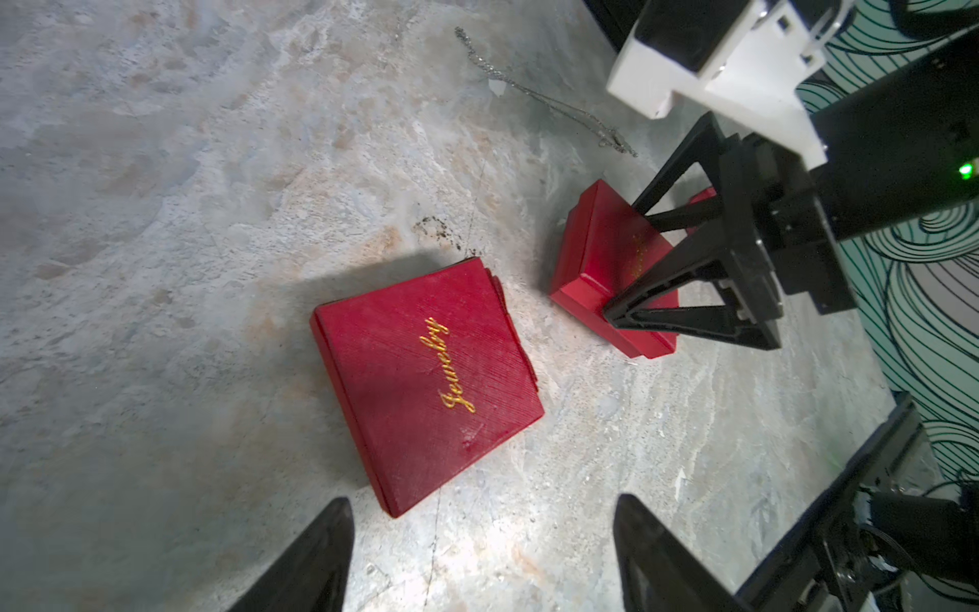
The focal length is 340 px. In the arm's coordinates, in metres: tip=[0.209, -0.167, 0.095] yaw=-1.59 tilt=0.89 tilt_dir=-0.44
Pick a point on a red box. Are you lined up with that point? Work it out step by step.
Red box: pixel (426, 362)
Where the gripper would land if lowered straight down: (423, 482)
Offset right in the picture ≈ -0.002 m
Offset up in the picture ≈ 0.046 m
Picture right, in the arm's axes = (cos(yaw), sin(yaw)) = (cos(-1.59), sin(-1.59)) = (-0.019, -1.000)
Picture up, in the arm's axes = (-sin(yaw), cos(yaw)) = (1.000, -0.019)
Move = offset right × picture right + offset up × picture up = -0.002 × (-0.019, -1.000) + 0.046 × (1.000, -0.019) = (0.046, 0.001) m
Target = tip + move = (0.209, -0.167) + (0.046, 0.001) = (0.255, -0.166) m
Length of the move = √(0.046² + 0.001²) = 0.046 m
Lined up (within 0.02 m)? 0.046 ≥ 0.02, so no
